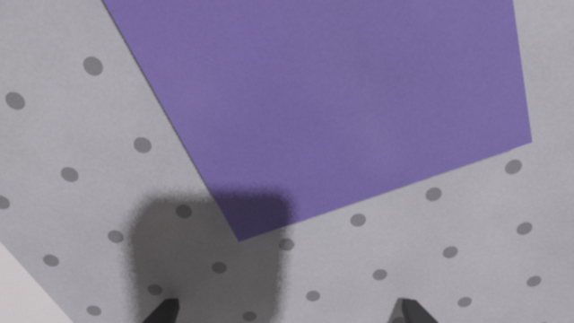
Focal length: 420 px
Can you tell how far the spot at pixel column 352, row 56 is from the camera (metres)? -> 0.079 m
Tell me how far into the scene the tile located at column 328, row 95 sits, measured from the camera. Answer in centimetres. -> 8.3 cm
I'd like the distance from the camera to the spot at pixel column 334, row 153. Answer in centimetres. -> 8.9 cm
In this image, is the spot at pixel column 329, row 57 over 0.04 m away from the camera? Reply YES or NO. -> YES
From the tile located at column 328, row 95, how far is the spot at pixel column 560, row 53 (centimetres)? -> 4.9 cm
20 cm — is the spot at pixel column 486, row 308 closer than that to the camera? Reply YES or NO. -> YES
